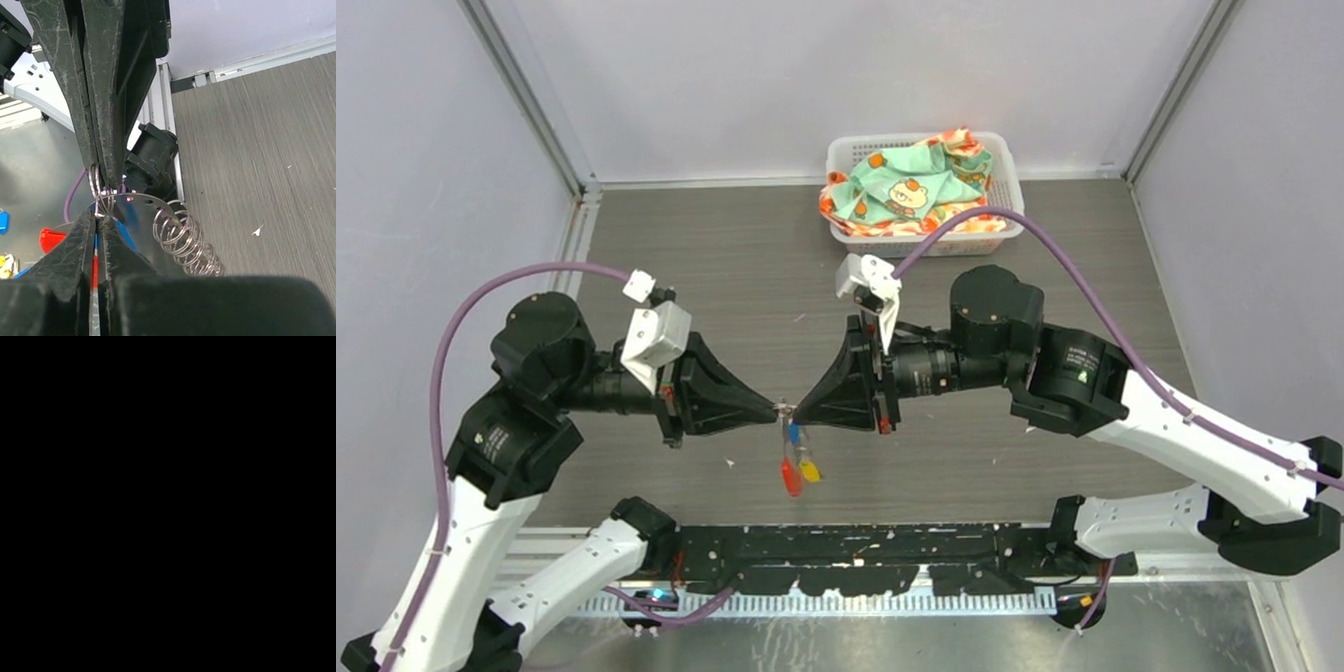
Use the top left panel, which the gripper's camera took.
Input: Depth ordering question: the point at (297, 195) in front of the point at (47, 35) relative to the camera?
Output: No
Input: what is distance of the point at (155, 185) to the camera
Output: 19.3 inches
Input: Depth check: is the point at (107, 185) in front of the point at (197, 101) from the camera's point of view?
Output: Yes
